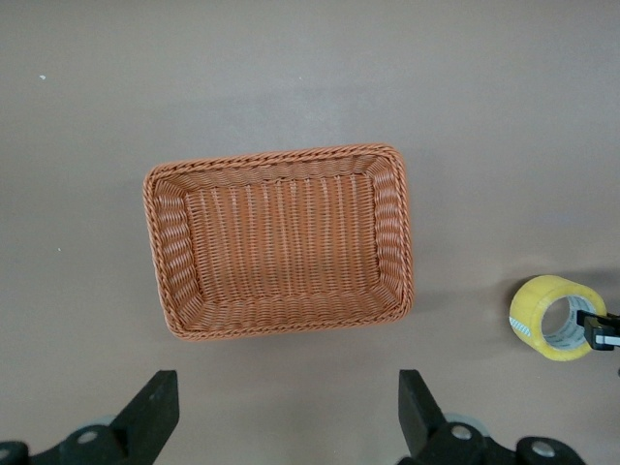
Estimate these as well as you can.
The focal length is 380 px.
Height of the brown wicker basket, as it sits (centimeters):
7
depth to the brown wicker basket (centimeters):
55
